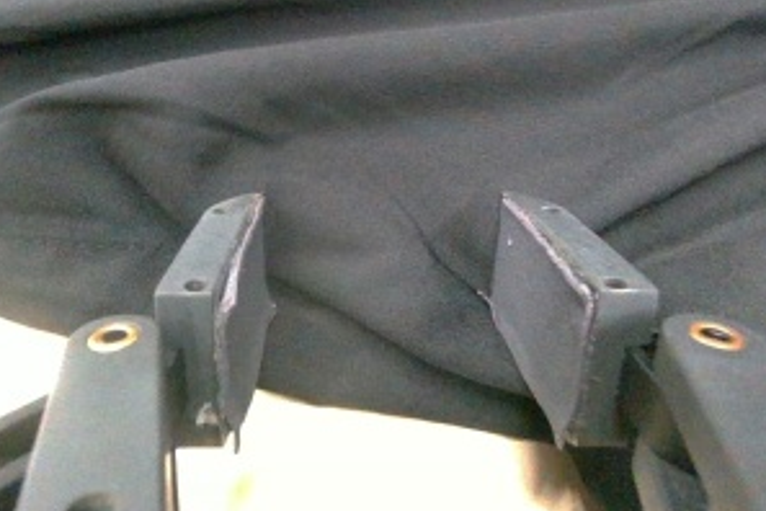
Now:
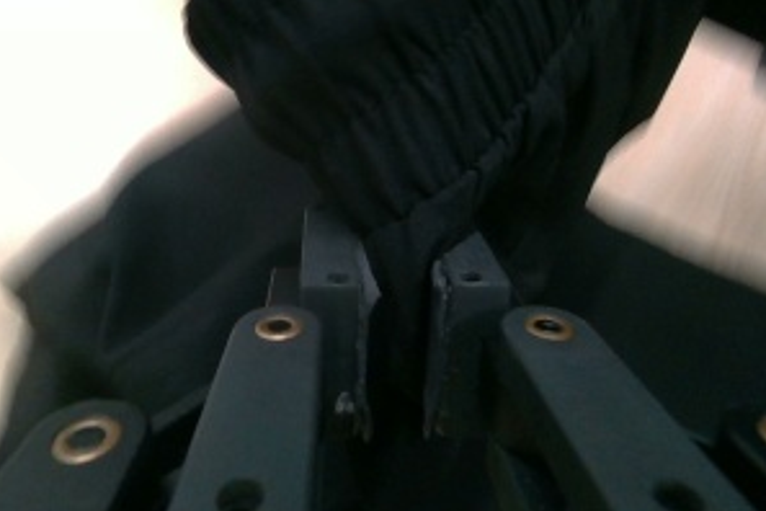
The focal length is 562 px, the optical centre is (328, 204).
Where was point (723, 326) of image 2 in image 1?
out of view
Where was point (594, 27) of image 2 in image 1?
moved
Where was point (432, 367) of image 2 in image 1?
on the gripper
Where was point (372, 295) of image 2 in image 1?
on the gripper
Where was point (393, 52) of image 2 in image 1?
moved
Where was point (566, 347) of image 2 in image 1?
on the gripper
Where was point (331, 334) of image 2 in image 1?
on the gripper
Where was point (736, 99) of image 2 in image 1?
out of view
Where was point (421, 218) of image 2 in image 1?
moved
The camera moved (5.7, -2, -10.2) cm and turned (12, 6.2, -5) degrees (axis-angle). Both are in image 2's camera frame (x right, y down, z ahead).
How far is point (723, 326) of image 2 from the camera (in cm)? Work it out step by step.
Same point in image 1: out of view, so can't triangulate
Estimated depth ≈ 26.5 cm
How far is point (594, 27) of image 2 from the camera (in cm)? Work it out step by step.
Same point in image 1: it moved, so can't triangulate
Estimated depth ≈ 10.2 cm
